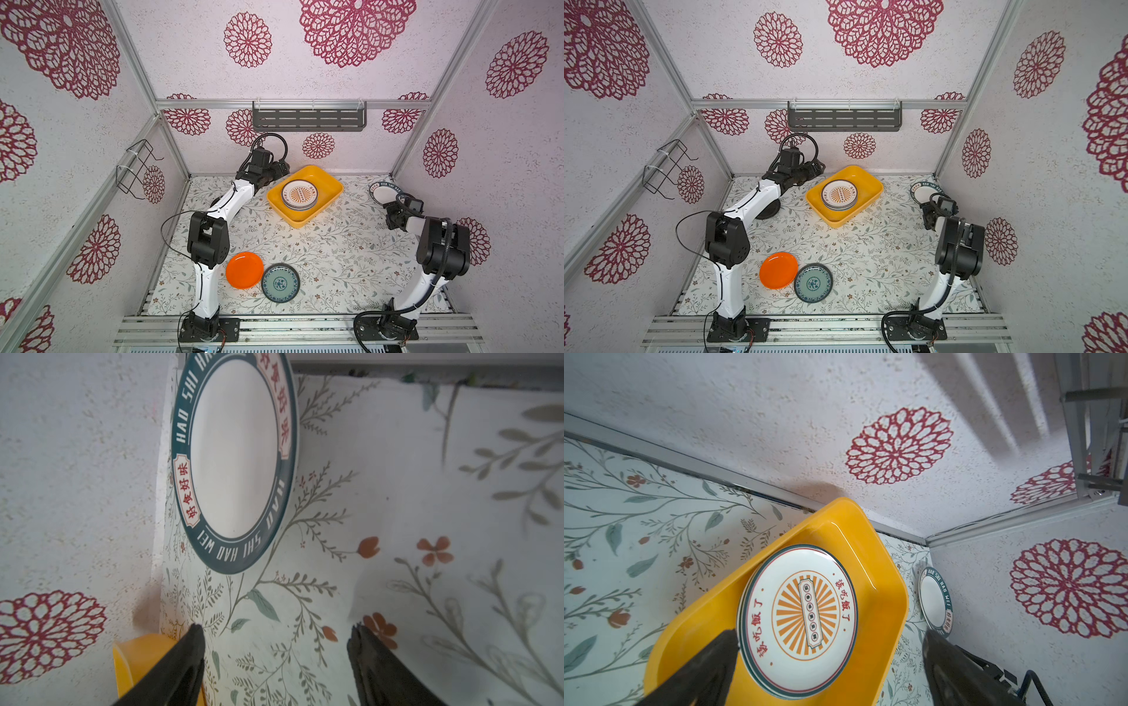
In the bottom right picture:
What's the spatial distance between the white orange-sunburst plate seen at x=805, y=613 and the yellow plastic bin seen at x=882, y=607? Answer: ~192 mm
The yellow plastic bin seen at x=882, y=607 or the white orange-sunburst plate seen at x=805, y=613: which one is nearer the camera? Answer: The white orange-sunburst plate
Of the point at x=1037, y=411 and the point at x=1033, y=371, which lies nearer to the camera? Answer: The point at x=1033, y=371
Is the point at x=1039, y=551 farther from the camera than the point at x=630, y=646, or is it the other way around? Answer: The point at x=1039, y=551
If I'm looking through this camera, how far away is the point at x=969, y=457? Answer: ~353 mm
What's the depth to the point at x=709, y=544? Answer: ~271 mm
